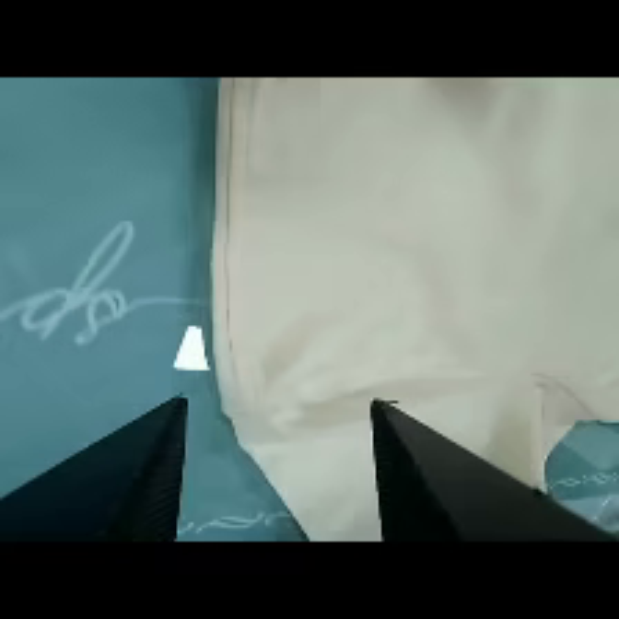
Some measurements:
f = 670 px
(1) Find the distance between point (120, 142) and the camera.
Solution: 182 mm.
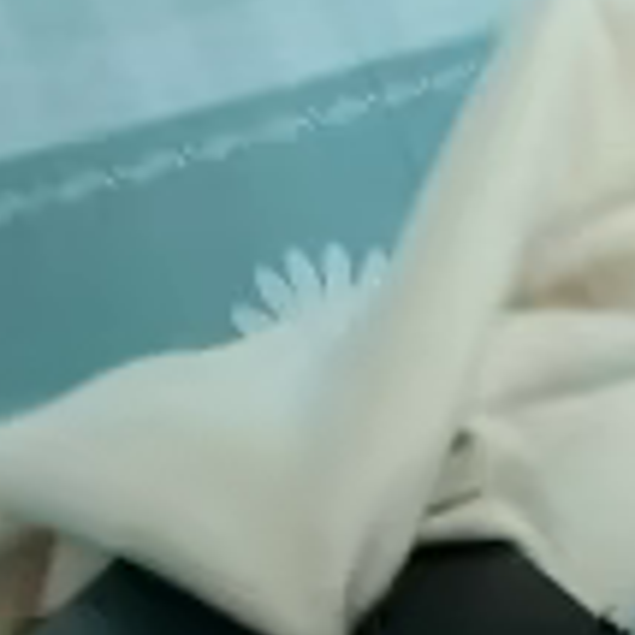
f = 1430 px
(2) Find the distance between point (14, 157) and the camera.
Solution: 532 mm.
